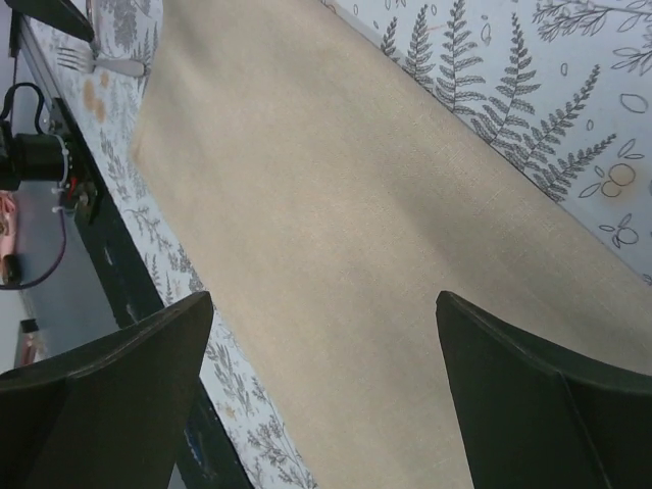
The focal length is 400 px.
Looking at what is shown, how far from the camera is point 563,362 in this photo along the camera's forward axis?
8.0 cm

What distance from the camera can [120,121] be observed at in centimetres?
44.9

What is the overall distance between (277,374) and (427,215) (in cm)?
17.7

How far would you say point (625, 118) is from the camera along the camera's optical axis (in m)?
0.154

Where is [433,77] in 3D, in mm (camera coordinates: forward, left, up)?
(204, -54, 85)

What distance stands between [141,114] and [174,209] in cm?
11.3

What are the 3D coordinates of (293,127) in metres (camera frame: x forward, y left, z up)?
(0.272, 0.022, 0.079)

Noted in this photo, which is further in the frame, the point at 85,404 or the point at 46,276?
the point at 46,276

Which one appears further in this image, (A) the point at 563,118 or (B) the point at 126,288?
(B) the point at 126,288

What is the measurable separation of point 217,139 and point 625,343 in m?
0.298

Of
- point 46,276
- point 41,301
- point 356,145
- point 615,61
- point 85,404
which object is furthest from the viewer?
point 41,301

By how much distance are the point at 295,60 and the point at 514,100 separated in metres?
0.146

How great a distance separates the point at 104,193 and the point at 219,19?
0.986ft

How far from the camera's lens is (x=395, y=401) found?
0.785 feet

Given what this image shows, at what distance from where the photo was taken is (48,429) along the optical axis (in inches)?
2.46

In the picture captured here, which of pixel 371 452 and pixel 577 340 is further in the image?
pixel 371 452

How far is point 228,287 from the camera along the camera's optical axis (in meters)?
0.342

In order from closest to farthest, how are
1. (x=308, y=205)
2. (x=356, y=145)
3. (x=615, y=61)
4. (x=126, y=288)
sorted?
(x=615, y=61) < (x=356, y=145) < (x=308, y=205) < (x=126, y=288)

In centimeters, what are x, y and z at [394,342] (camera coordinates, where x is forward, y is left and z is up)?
(23.5, -4.0, -5.8)

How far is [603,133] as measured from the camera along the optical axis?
15.9cm

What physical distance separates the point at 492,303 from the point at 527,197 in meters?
0.053

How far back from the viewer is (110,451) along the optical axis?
8.0 cm

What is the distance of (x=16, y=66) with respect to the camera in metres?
0.706
